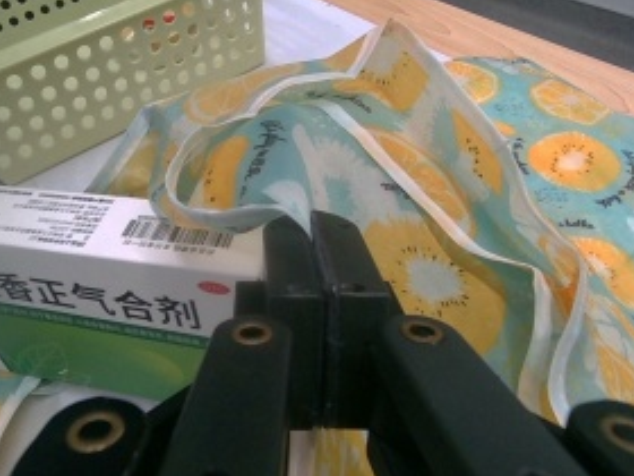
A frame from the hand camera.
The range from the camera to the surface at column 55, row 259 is 15.3 centimeters.
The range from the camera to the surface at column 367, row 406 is 8.2 centimeters.
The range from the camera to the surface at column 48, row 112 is 29.5 centimeters.
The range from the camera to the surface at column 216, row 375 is 6.2 centimeters.
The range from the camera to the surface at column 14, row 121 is 28.4 centimeters.
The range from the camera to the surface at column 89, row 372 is 20.4 centimeters.
